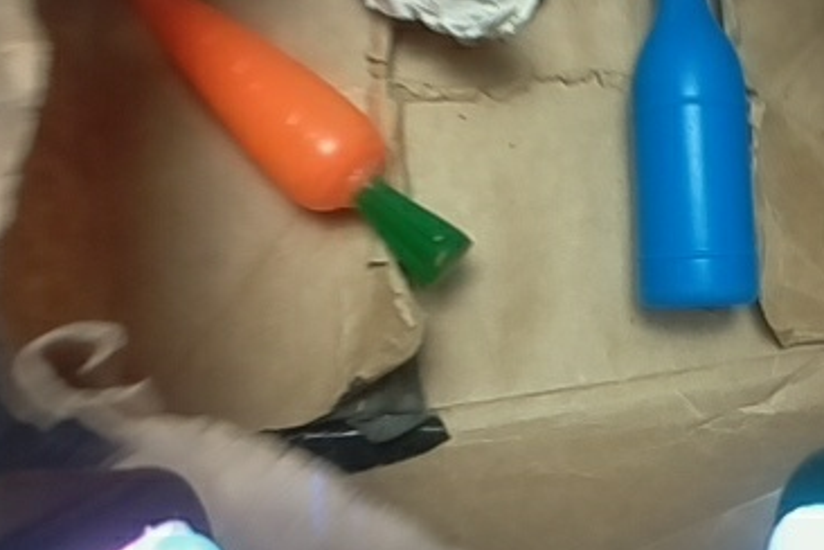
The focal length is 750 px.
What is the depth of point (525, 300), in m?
0.216
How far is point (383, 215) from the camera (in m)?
0.192
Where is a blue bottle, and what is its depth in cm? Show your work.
Pixel: (687, 89)
Opposite edges: (633, 117), (747, 112)
Span in pixels = sqrt((747 - 633)**2 + (117 - 112)**2) = 114 px
True span ~ 3.1 cm
Distance = focal length * true span / span in pixels = 750 * 3.1 / 114 = 20.4 cm
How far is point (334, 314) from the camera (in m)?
0.210
